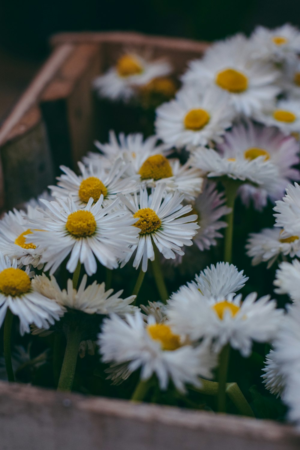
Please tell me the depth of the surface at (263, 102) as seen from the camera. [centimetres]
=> 37.1
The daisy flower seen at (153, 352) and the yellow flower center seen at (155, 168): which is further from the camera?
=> yellow flower center
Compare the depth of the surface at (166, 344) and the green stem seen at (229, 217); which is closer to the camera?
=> surface at (166, 344)
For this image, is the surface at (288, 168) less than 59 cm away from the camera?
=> Yes
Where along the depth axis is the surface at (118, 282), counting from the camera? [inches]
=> 13.6
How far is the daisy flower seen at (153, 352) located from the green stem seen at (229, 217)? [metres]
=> 0.107
